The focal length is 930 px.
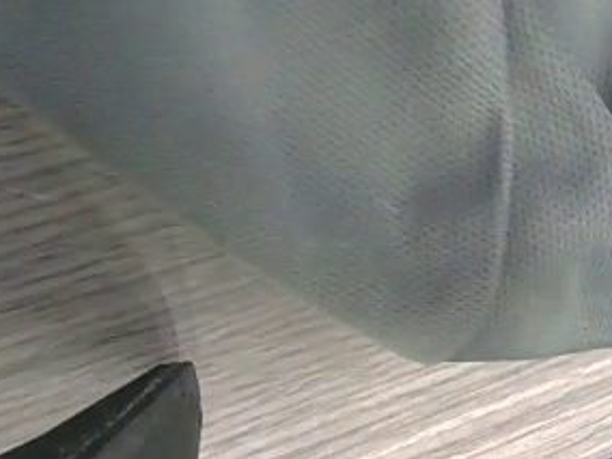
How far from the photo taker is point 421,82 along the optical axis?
12.0 centimetres

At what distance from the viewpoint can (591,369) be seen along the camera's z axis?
0.641 feet

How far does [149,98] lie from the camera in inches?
4.41

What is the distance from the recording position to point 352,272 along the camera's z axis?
129 mm

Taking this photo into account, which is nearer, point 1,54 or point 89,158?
point 1,54

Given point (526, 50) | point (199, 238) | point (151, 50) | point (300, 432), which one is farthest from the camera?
point (300, 432)

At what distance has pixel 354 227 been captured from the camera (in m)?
0.125

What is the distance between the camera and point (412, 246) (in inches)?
5.14

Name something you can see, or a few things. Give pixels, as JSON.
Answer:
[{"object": "dark grey T-shirt", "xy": [585, 42]}]

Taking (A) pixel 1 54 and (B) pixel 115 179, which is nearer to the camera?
(A) pixel 1 54

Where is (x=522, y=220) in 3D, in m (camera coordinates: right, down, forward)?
(0.033, -0.001, 0.137)

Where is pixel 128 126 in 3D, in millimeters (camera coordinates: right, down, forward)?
(-21, -12, 116)

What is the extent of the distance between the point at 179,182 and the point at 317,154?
18 mm

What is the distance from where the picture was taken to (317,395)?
0.560 feet

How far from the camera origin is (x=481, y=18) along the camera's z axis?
122 mm

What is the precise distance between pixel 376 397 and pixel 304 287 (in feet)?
0.178
